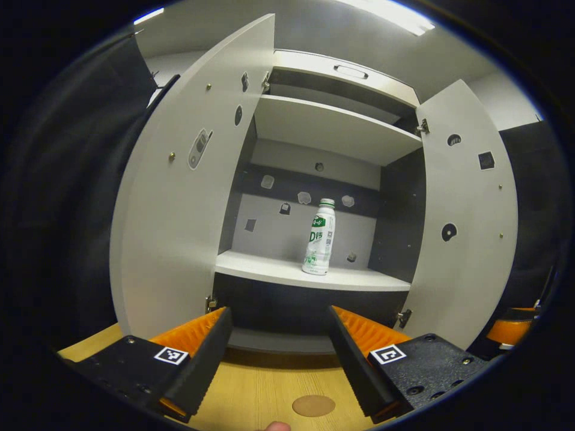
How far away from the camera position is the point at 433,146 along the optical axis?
1.221 feet

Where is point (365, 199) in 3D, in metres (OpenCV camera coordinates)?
(0.287, -0.068, 0.669)

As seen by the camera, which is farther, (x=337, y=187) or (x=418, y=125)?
(x=337, y=187)

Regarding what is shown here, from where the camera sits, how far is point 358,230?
2.183 ft

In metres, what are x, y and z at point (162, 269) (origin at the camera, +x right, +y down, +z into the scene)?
(-0.117, 0.058, 0.147)

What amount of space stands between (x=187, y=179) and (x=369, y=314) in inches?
24.92

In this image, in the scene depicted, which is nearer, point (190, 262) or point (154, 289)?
point (154, 289)

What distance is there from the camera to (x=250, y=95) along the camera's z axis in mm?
298

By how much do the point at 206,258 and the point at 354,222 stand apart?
0.536 meters

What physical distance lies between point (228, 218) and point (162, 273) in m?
0.325

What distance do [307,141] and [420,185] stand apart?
39.4cm

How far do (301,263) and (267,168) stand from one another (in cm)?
37.0

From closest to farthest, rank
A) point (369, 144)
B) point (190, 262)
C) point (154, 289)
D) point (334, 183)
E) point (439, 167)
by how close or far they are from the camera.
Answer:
1. point (154, 289)
2. point (190, 262)
3. point (439, 167)
4. point (369, 144)
5. point (334, 183)

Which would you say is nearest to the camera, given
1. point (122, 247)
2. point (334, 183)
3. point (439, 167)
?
point (122, 247)

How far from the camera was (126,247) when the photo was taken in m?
0.095

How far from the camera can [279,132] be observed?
1.884 feet

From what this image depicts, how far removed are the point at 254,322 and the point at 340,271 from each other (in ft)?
0.977

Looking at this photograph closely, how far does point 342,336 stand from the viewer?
0.310 feet

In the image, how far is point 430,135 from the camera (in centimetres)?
37.9

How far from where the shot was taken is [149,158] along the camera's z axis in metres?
0.105

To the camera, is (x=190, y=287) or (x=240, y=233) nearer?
(x=190, y=287)

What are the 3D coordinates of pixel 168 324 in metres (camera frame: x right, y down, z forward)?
(-0.132, 0.138, 0.151)

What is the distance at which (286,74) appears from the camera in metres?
0.433
